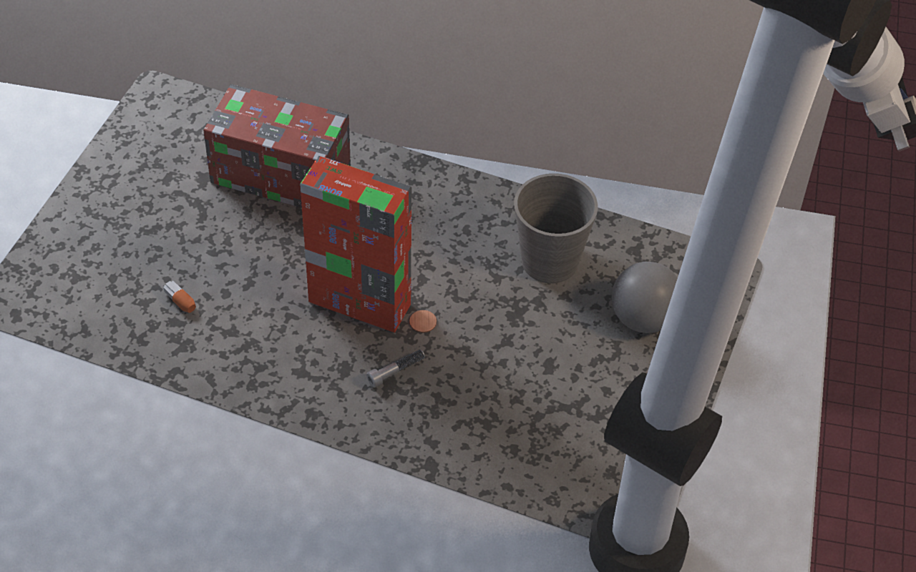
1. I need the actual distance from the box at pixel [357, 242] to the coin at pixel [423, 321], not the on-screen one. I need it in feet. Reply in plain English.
The vector from the box at pixel [357, 242] to the coin at pixel [423, 321] has a length of 0.4 feet.
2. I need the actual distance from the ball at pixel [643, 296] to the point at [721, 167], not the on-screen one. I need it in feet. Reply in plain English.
The vector from the ball at pixel [643, 296] to the point at [721, 167] has a length of 1.4 feet.
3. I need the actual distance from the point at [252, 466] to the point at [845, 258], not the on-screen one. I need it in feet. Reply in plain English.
The vector from the point at [252, 466] to the point at [845, 258] has a length of 4.9 feet.
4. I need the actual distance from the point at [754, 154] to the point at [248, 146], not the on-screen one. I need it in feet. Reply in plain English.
The vector from the point at [754, 154] to the point at [248, 146] has a length of 2.2 feet.
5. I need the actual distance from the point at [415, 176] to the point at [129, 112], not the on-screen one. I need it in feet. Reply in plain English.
The vector from the point at [415, 176] to the point at [129, 112] has a length of 1.0 feet.
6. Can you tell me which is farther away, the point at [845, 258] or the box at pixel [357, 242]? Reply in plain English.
Of the point at [845, 258] and the box at pixel [357, 242], the more remote from the camera is the point at [845, 258].
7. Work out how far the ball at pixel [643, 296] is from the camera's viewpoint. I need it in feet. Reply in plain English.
In camera coordinates, the ball at pixel [643, 296] has a depth of 5.1 feet.
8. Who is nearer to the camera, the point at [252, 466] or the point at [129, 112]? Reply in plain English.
Out of the point at [252, 466] and the point at [129, 112], closest to the camera is the point at [252, 466].
